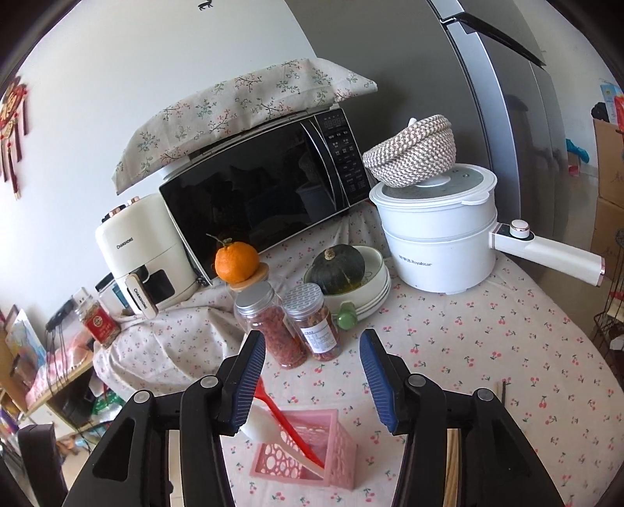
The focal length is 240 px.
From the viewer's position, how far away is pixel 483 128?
336 mm

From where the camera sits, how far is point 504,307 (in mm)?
299

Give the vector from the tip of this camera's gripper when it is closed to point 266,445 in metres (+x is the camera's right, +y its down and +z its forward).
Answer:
(-0.046, 0.130, 0.057)

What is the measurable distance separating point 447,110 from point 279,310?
0.551 metres

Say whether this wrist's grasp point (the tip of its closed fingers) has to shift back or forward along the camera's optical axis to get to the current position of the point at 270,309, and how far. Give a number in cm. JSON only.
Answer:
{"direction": "forward", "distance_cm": 19.7}

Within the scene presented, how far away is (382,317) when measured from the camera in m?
0.404

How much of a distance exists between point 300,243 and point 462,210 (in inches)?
15.64

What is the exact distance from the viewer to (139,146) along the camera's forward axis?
0.319 meters

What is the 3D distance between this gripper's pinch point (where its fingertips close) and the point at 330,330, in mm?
225

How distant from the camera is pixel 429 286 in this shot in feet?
1.249

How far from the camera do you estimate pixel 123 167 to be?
12.11 inches

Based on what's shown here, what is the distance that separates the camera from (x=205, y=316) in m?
0.524

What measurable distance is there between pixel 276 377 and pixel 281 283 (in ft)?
0.839

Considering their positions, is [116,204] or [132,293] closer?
[132,293]

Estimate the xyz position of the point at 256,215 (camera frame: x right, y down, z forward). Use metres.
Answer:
(-0.124, -0.127, 0.498)

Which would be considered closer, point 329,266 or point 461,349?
point 461,349

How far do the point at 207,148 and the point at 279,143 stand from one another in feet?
0.500

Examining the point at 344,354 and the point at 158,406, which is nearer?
the point at 158,406

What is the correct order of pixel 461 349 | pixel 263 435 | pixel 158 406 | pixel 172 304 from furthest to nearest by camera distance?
pixel 172 304
pixel 461 349
pixel 263 435
pixel 158 406

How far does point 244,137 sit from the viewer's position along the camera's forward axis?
424 millimetres

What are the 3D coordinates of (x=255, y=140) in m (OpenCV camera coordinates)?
(-0.120, -0.277, 0.432)

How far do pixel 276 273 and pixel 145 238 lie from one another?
343 millimetres

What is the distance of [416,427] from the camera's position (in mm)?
55

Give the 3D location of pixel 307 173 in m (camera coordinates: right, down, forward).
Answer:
(-0.013, -0.223, 0.499)

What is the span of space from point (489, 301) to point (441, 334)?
11.0 cm

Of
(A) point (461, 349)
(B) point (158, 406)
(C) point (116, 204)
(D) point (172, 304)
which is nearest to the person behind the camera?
(B) point (158, 406)

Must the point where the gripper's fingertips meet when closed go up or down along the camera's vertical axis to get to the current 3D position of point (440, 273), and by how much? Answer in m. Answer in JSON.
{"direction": "up", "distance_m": 0.037}
